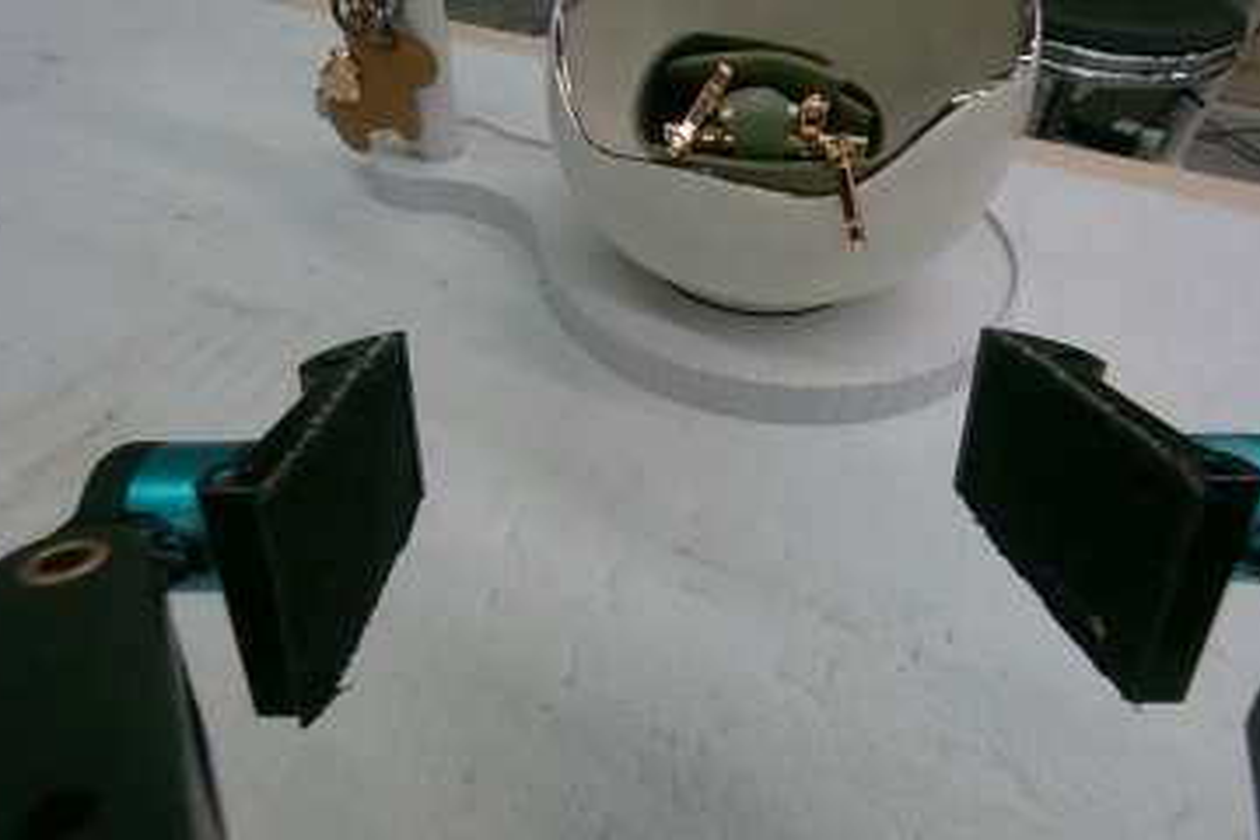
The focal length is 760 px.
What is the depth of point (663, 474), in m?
0.207
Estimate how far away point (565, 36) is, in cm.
20.9
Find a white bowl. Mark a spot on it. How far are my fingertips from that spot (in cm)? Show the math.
Where the fingertips would meet: pixel (689, 463), depth ≈ 11.2 cm
White bowl: pixel (747, 243), depth ≈ 19.1 cm
Forward = object depth - fingertip depth = 19.1 - 11.2 = 7.9 cm
Right of the fingertips ≈ 2.1 cm
Down from the fingertips ≈ -5.1 cm
Total distance = √(forward² + right² + down²) = √(7.9² + 2.1² + (-5.1)²) = 9.6 cm
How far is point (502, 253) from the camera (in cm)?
28.1
